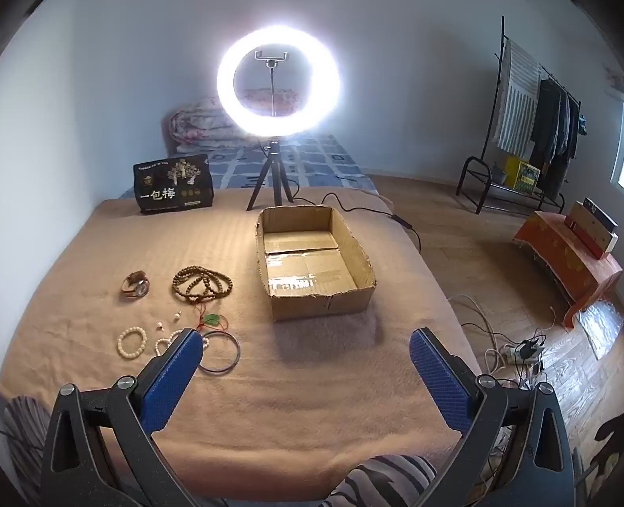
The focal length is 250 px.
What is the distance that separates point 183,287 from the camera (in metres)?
0.41

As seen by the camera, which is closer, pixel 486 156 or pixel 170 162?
pixel 170 162

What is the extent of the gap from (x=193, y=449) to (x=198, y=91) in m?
1.81

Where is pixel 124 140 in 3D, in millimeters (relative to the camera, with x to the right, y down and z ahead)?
(-773, -477, 721)

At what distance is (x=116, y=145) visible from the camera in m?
0.67

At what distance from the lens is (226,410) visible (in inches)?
10.02

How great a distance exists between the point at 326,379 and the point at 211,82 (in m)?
1.74

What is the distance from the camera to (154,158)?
3.317 ft

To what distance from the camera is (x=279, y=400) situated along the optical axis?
10.80 inches

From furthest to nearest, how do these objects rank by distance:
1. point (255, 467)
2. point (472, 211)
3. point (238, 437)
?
point (472, 211)
point (238, 437)
point (255, 467)

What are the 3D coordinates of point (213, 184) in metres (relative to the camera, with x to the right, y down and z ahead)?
(-0.347, -0.247, 0.801)

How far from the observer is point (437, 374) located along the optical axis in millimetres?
79

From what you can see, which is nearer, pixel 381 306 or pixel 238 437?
pixel 238 437

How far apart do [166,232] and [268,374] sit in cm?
44.8

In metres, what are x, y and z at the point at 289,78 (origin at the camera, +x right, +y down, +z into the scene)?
(-0.140, -1.171, 1.338)

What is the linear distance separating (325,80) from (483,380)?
54.5 cm

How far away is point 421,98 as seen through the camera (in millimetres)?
1509

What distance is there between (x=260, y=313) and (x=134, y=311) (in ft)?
0.78

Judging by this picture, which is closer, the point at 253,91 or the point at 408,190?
the point at 253,91

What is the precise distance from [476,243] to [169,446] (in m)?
1.59

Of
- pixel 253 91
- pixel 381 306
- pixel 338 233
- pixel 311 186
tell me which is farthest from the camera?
pixel 253 91

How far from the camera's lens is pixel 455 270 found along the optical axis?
1025mm

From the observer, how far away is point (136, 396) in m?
0.05
